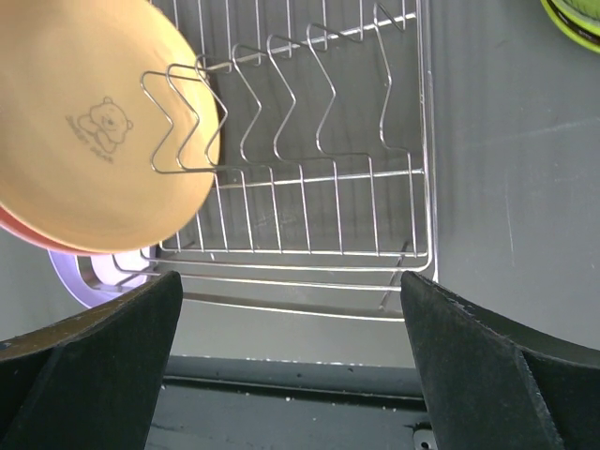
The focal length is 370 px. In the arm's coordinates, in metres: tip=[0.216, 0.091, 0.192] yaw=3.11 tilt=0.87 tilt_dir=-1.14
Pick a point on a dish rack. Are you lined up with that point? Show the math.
Dish rack: at (317, 210)
Where the gripper would land, going straight down: (391, 230)
Error right in the picture: about -0.068 m
Error up in the picture: about 0.013 m
Picture right, in the arm's axes = (cos(yaw), sin(yaw)) = (cos(3.11), sin(3.11)) = (-1.000, 0.032)
Picture up, in the arm's axes = (-sin(yaw), cos(yaw)) = (-0.032, -1.000)
Move = error right * picture right + error up * picture up = -0.068 * (-1.000, 0.032) + 0.013 * (-0.032, -1.000) = (0.068, -0.015) m
New position = tip + move = (0.216, 0.091) + (0.068, -0.015) = (0.284, 0.076) m
Length of the move = sqrt(0.068^2 + (-0.015)^2) = 0.070 m
Lined up (within 0.02 m)? 0.070 >= 0.02, so no
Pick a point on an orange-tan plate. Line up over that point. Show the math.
Orange-tan plate: at (82, 128)
Where the gripper would land, going straight down: (391, 230)
Error right in the picture: about -0.195 m
Error up in the picture: about 0.076 m
Picture right, in the arm's axes = (cos(yaw), sin(yaw)) = (cos(3.11), sin(3.11)) = (-1.000, 0.032)
Picture up, in the arm's axes = (-sin(yaw), cos(yaw)) = (-0.032, -1.000)
Move = error right * picture right + error up * picture up = -0.195 * (-1.000, 0.032) + 0.076 * (-0.032, -1.000) = (0.193, -0.082) m
New position = tip + move = (0.216, 0.091) + (0.193, -0.082) = (0.409, 0.009) m
Length of the move = sqrt(0.193^2 + (-0.082)^2) = 0.210 m
Lined up before moving (within 0.02 m)? 0.210 >= 0.02, so no
